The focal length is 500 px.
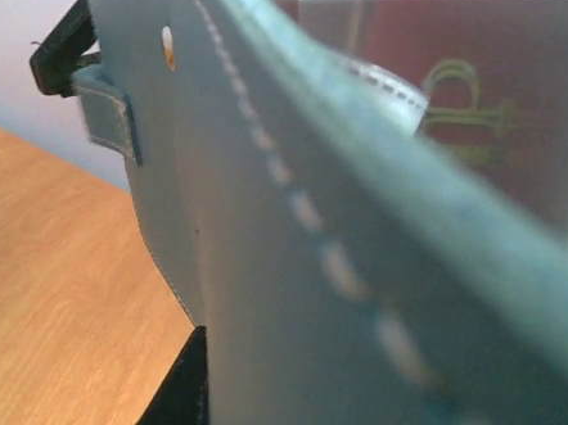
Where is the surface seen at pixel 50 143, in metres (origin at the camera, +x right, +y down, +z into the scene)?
(-0.383, -0.113, 0.785)

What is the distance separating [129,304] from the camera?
568 mm

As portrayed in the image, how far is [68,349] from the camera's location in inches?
18.74

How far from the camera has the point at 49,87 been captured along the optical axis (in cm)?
15.0

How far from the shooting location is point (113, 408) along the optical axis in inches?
17.63

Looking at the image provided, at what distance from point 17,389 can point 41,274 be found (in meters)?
0.155

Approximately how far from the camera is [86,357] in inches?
18.87

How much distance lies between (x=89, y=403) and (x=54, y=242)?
0.759ft

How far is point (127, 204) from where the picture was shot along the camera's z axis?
0.747 metres

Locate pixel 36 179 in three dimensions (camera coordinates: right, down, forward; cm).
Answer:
(-35.7, -4.7, 69.1)

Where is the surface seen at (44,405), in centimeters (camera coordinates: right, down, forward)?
(-20.3, 16.3, 41.7)

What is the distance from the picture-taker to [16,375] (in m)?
0.426

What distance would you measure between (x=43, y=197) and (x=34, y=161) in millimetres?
99

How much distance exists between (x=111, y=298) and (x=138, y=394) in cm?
13.0

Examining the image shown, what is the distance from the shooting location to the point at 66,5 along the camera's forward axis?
70.9 centimetres

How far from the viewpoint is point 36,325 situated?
0.480m
